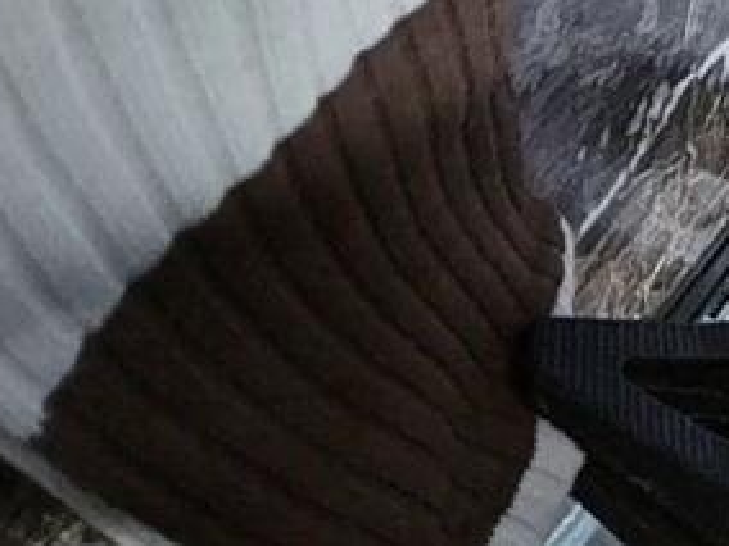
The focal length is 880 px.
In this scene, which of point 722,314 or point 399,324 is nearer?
point 399,324

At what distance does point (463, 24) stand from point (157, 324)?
53mm

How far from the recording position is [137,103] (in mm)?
74

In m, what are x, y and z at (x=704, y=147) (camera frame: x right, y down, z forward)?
(0.109, -0.039, 0.267)

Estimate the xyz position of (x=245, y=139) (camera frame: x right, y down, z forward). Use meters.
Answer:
(-0.012, -0.013, 0.086)

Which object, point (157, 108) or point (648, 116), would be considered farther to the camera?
point (648, 116)

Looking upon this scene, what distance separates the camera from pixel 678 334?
13.1cm

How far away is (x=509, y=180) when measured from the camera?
0.125 meters

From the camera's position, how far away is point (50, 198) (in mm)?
71

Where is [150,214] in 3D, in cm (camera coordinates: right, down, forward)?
(-2.0, -0.5, 8.0)

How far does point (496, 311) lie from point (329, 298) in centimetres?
3.2

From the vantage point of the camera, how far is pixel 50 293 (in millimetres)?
75

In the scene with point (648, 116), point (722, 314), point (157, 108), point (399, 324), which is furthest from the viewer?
point (722, 314)

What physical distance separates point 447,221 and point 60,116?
5.7cm

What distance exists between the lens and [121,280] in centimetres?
8.1

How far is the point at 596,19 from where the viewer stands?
0.156 m

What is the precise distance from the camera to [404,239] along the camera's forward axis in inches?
4.20

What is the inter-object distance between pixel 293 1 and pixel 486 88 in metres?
0.038

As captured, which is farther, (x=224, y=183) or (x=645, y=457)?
(x=645, y=457)

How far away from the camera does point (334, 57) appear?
0.299 feet

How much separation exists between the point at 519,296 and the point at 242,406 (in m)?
0.051

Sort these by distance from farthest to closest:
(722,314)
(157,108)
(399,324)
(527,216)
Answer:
(722,314) > (527,216) > (399,324) > (157,108)
